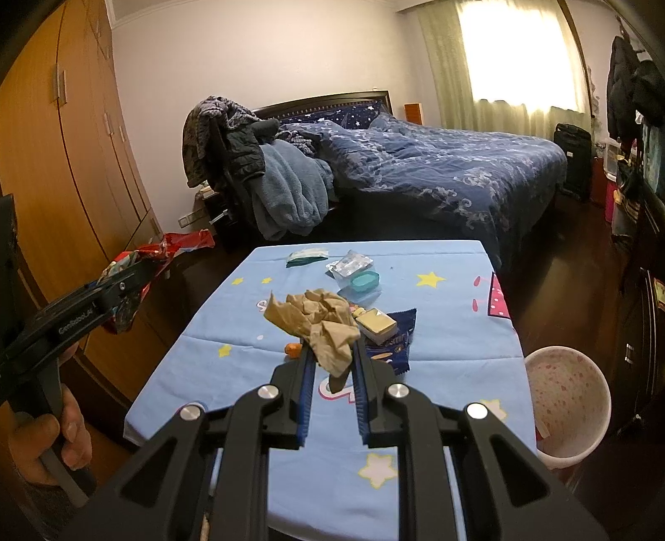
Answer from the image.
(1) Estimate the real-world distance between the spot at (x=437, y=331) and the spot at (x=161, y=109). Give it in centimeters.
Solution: 246.7 centimeters
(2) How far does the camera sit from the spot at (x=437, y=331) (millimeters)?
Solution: 330 millimeters
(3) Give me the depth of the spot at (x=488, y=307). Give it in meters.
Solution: 0.338 meters
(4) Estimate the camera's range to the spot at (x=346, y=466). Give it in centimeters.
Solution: 20.5 centimeters
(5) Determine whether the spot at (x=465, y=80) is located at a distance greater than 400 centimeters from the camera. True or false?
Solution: False
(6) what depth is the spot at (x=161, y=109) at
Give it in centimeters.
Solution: 150.0 centimeters
